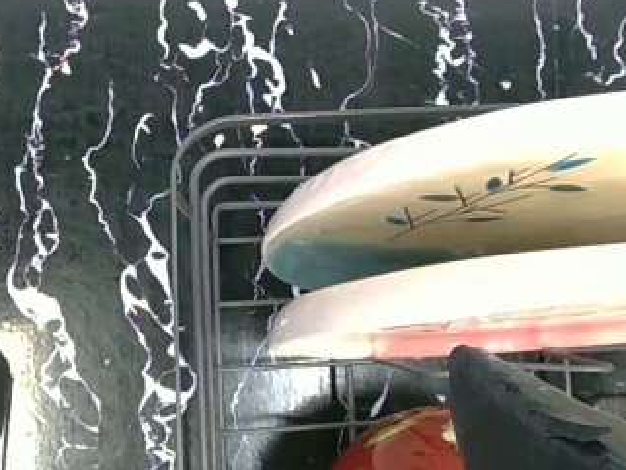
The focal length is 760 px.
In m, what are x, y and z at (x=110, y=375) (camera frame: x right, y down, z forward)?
(-0.099, 0.068, 0.361)

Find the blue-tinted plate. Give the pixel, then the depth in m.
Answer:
(570, 184), 0.244 m

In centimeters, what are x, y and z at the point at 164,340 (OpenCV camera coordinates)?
(-7.3, 5.2, 36.7)

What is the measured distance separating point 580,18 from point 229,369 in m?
0.265

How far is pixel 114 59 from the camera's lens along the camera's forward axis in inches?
14.84

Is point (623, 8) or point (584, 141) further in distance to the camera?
point (623, 8)

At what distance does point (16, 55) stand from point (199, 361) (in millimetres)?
177

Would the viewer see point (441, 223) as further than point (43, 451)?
No

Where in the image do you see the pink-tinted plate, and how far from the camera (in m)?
(570, 297), 0.191 m

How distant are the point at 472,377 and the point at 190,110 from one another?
0.273 m

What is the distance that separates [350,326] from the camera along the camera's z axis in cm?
22.0

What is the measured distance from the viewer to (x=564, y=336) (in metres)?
0.358

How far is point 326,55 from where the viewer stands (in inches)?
15.66

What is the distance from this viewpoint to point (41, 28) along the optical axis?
372 millimetres

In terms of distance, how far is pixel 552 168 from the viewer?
229 millimetres

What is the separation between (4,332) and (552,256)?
0.264 metres

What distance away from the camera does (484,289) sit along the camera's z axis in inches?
7.84

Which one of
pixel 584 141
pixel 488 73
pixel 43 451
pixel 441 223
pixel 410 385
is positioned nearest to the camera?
pixel 584 141

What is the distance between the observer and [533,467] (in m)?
0.113
